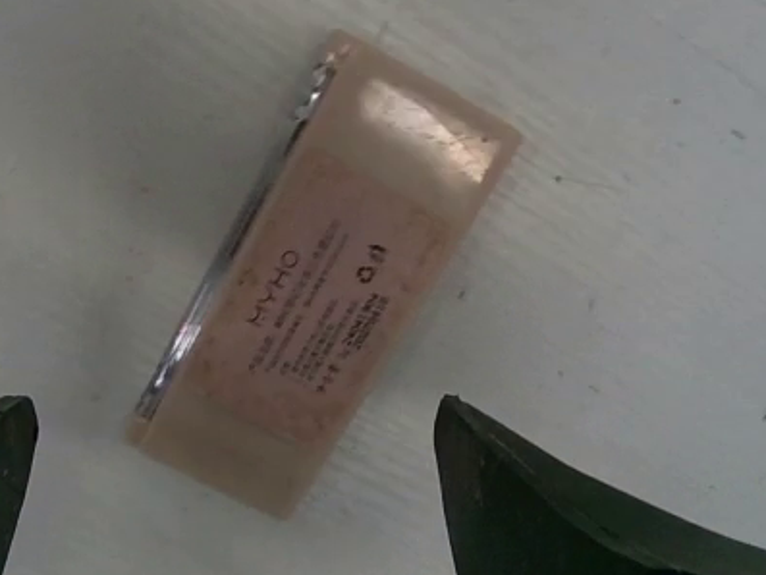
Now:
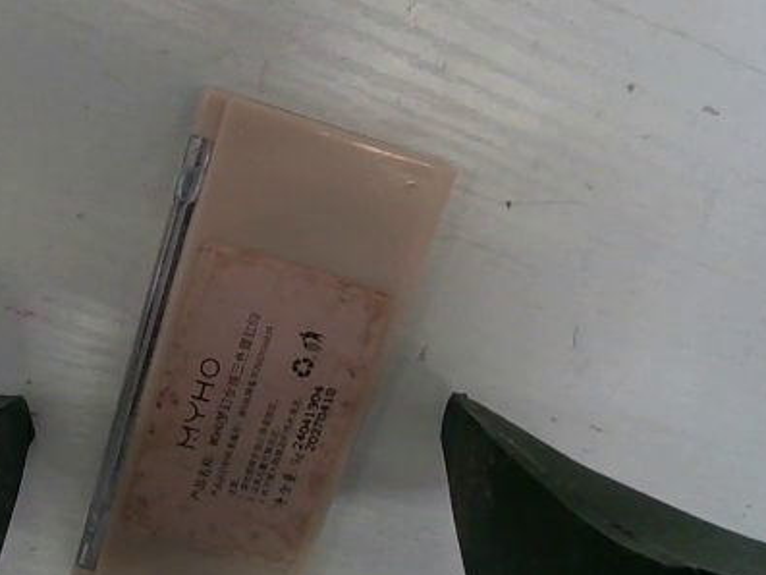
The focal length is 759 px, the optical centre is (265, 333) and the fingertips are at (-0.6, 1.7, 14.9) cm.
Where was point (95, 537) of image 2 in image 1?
[157, 391]
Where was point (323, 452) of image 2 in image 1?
[366, 352]
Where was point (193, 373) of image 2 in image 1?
[275, 261]
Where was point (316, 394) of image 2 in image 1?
[372, 300]
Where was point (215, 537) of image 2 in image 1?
[259, 409]
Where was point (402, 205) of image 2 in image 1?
[475, 156]
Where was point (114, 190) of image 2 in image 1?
[241, 100]
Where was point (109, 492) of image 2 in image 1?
[178, 354]
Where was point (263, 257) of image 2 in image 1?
[355, 174]
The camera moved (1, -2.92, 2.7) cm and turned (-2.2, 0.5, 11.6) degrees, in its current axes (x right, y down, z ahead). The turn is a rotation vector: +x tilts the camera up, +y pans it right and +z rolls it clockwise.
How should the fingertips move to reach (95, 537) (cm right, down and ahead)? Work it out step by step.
In image 1: (157, 391)
Lens distortion: small
With the camera's turn undone = (157, 391) rotated by (2.2, -0.5, -11.6) degrees = (162, 383)
Shift in y = 383 - 537 = -154 px
Pixels from centre = 383 - 333 = 50 px
Depth = (focal length * move down - pixels from centre * move ahead) / shift = (759 * (-2.92) - 50 * 2.7) / (-154) = (-2216.28 - 135) / (-154) = -2351.28 / (-154) = 15.3 cm
Right of the camera = (x - centre x) * depth / focal length = (95 - 265) * 15.3 / 759 = -3.4 cm
Down from the camera = (y - centre y) * depth / focal length = (537 - 333) * 15.3 / 759 = 4.1 cm
Offset = (right, down, depth) - fingertips = (-3.4, 4.1, 15.3) - (-0.6, 1.7, 14.9) = (-2.8, 2.4, 0.4) cm
Would the fingertips close on that exact spot? no
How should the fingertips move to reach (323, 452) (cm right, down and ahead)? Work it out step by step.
In image 1: (366, 352)
Lens distortion: small
With the camera's turn undone = (366, 352) rotated by (2.2, -0.5, -11.6) degrees = (358, 303)
Shift in y = 303 - 452 = -149 px
Pixels from centre = 303 - 333 = -30 px
Depth = (focal length * move down - pixels from centre * move ahead) / shift = (759 * (-2.92) - (-30) * 2.7) / (-149) = (-2216.28 - (-81)) / (-149) = -2135.28 / (-149) = 14.3 cm
Right of the camera = (x - centre x) * depth / focal length = (323 - 265) * 14.3 / 759 = 1.1 cm
Down from the camera = (y - centre y) * depth / focal length = (452 - 333) * 14.3 / 759 = 2.2 cm
Offset = (right, down, depth) - fingertips = (1.1, 2.2, 14.3) - (-0.6, 1.7, 14.9) = (1.7, 0.5, -0.6) cm
Would the fingertips close on that exact spot? yes
